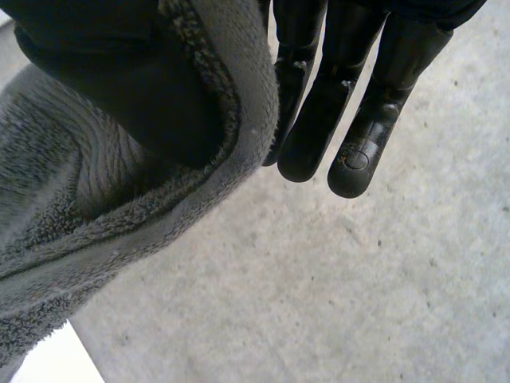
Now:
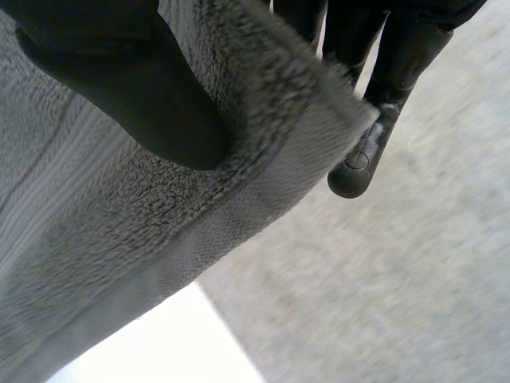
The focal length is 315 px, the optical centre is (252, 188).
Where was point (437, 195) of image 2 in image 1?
[378, 266]
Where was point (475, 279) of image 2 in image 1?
[420, 361]
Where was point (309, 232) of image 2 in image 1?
[241, 308]
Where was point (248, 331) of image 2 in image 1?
out of view
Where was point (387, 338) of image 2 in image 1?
out of view
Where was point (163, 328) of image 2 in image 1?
out of view
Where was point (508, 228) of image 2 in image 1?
[448, 302]
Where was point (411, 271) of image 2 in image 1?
[353, 354]
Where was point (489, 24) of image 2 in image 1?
[417, 95]
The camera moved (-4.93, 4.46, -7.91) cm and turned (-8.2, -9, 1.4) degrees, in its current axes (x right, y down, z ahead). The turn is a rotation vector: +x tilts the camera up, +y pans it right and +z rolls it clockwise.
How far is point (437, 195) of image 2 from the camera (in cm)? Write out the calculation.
In image 1: (378, 266)
Lens distortion: small
Without the rotation = (378, 266) rotated by (8.2, 9, -1.4) degrees = (437, 220)
Shift in y = 220 − 195 = 25 px
Pixels from centre = 220 − 188 = 32 px
Depth = (focal length × move down − pixels from centre × move ahead) ÷ shift = (315 × 4.46 − 32 × (-7.91)) ÷ 25 = (1404.9 − (-253.12)) ÷ 25 = 1658.02 ÷ 25 = 66.3 cm
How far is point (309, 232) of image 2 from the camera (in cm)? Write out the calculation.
In image 1: (241, 308)
Lens distortion: small
Without the rotation = (241, 308) rotated by (8.2, 9, -1.4) degrees = (292, 259)
Shift in y = 259 − 232 = 27 px
Pixels from centre = 259 − 188 = 71 px
Depth = (focal length × move down − pixels from centre × move ahead) ÷ shift = (315 × 4.46 − 71 × (-7.91)) ÷ 27 = (1404.9 − (-561.61)) ÷ 27 = 1966.51 ÷ 27 = 72.8 cm
